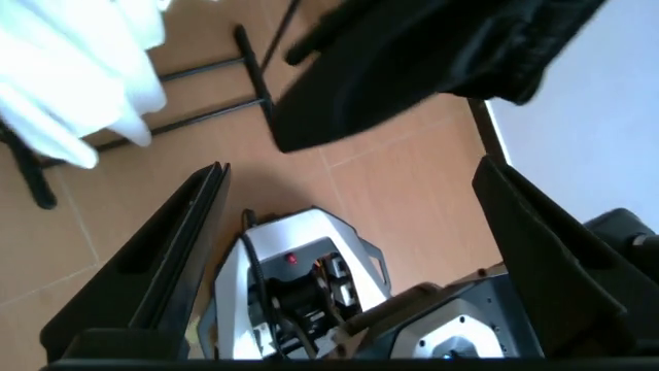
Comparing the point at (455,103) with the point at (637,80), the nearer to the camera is the point at (637,80).
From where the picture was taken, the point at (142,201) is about 1.11 m away.
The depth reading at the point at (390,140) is 1.49 m.
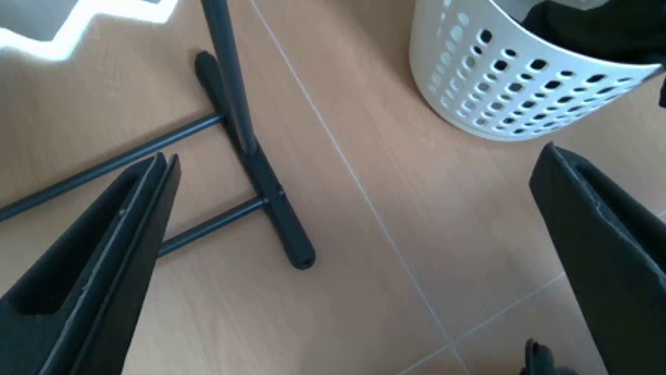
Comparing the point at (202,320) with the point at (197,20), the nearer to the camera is the point at (202,320).
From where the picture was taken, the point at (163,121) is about 0.84 m away.
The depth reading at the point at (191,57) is 0.89 m.
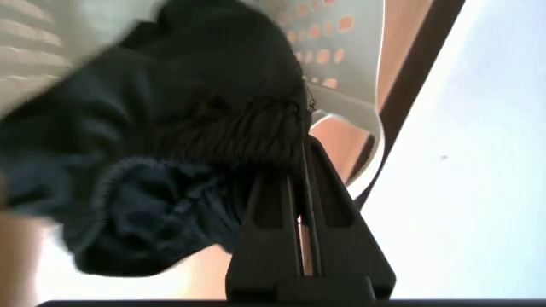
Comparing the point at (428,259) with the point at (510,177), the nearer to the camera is the point at (510,177).
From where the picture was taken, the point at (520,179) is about 0.43 m away.
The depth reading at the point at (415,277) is 0.52 m.
